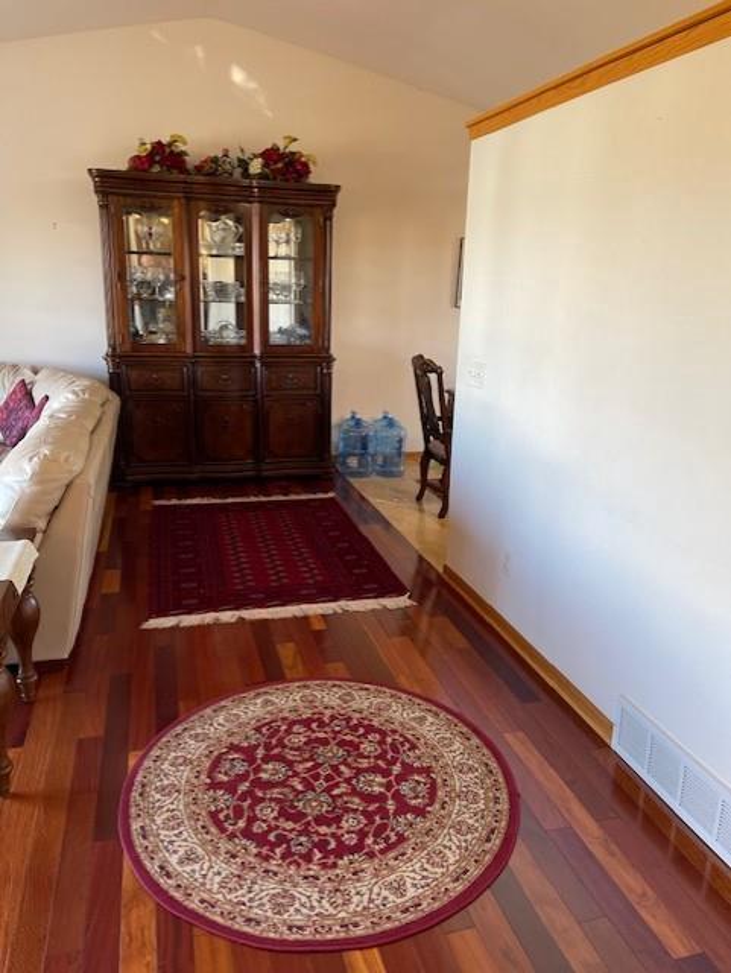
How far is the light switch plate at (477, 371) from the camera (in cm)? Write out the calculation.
Endpoints: (477, 358), (477, 389)
True span ≈ 13.9 cm
Span in the image = 389 - 358 = 31 px
Focal length ≈ 710 px
Distance = focal length × true span / span in the image = 710 × 13.9 / 31 = 318.4 cm
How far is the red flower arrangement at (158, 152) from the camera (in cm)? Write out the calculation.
Endpoints: (127, 160), (189, 160)
True span ≈ 39.7 cm
Span in the image = 189 - 127 = 62 px
Distance = focal length × true span / span in the image = 710 × 39.7 / 62 = 454.6 cm
